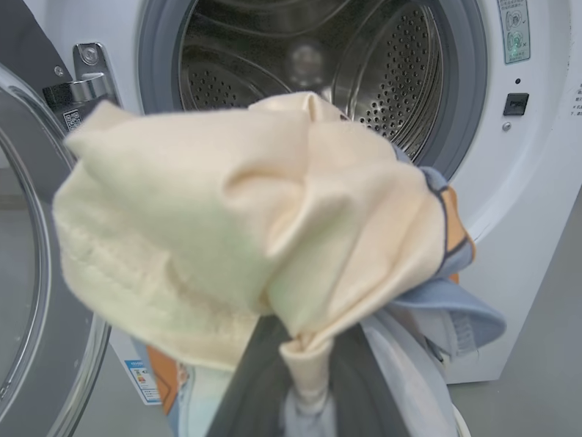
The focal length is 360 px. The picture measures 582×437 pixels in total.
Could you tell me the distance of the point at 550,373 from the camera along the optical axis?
561 millimetres

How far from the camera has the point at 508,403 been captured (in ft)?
1.719

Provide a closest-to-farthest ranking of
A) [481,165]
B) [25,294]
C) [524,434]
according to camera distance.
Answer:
1. [25,294]
2. [481,165]
3. [524,434]

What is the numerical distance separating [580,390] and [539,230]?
349 millimetres

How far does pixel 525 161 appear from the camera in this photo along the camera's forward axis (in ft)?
1.171

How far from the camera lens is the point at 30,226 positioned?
0.249m

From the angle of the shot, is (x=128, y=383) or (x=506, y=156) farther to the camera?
(x=128, y=383)

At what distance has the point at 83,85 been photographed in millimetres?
303

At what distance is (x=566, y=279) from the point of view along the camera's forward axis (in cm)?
75.7

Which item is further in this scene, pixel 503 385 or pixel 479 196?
pixel 503 385

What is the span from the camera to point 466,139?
0.352 m

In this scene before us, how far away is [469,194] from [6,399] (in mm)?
425

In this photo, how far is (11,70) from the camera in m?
0.234

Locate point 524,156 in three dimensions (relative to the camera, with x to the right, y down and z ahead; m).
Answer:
(0.241, -0.064, 0.355)

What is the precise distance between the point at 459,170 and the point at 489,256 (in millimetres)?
116

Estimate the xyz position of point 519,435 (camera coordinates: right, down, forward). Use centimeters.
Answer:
(32.7, 31.2, 48.0)

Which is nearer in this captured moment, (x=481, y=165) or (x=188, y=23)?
(x=188, y=23)

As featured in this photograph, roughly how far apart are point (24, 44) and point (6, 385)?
0.220 m

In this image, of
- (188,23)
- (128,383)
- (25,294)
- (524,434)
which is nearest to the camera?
(25,294)

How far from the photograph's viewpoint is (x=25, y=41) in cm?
24.8

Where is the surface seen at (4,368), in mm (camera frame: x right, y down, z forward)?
(-181, 95, 234)

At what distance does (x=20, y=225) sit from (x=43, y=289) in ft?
0.149
